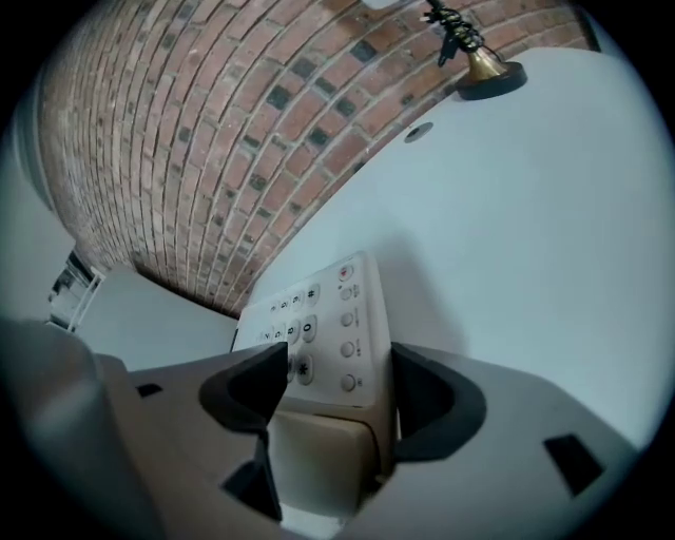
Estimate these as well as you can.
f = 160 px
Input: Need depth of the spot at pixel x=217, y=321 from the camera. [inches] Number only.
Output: 28.8
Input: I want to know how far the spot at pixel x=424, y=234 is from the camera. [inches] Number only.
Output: 5.3
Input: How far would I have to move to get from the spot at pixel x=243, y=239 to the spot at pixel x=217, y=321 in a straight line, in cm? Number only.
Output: 58.3
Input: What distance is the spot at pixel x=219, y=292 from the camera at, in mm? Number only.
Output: 717
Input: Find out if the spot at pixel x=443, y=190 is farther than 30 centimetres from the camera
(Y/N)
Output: N
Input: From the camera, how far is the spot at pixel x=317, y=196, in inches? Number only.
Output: 14.9
